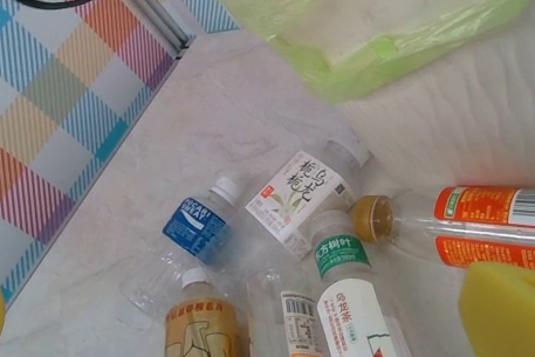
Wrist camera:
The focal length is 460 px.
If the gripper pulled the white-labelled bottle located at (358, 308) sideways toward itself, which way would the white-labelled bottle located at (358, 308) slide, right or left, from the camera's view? Left
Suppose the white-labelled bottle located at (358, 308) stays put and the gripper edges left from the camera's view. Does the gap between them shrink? No
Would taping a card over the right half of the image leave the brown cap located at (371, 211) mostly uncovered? No
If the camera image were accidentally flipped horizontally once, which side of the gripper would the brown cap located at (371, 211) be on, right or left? Left
